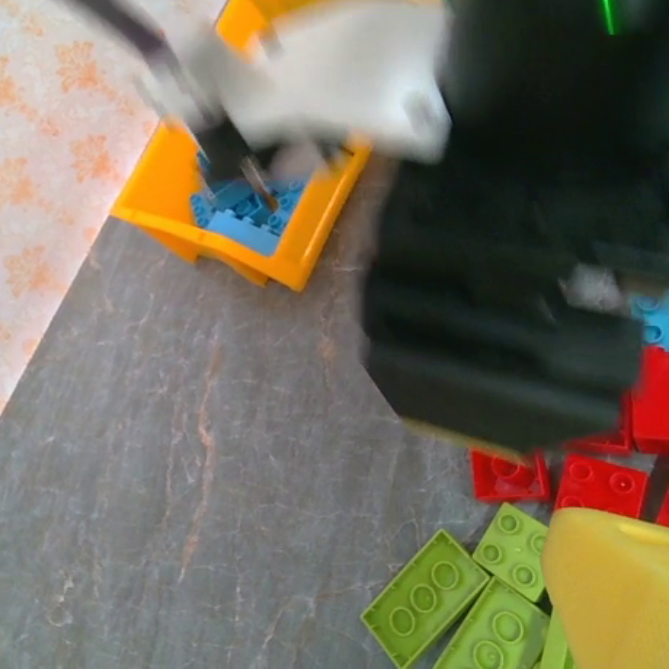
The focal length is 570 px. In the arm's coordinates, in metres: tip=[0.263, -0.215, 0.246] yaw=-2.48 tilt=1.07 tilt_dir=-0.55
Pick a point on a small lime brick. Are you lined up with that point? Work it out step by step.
Small lime brick: pixel (431, 592)
Where the gripper would land, going straight down: (545, 602)
Error right in the picture: about -0.050 m
Error up in the picture: about 0.006 m
Picture right, in the arm's axes = (cos(yaw), sin(yaw)) = (cos(-2.48), sin(-2.48)) = (-0.789, -0.614)
Picture up, in the arm's axes = (-sin(yaw), cos(yaw)) = (0.614, -0.789)
Move = error right * picture right + error up * picture up = -0.050 * (-0.789, -0.614) + 0.006 * (0.614, -0.789) = (0.043, 0.026) m
Target = tip + move = (0.263, -0.215) + (0.043, 0.026) = (0.306, -0.189) m
Distance to move = sqrt(0.043^2 + 0.026^2) = 0.050 m
Lined up (within 0.02 m)? 0.050 >= 0.02, so no
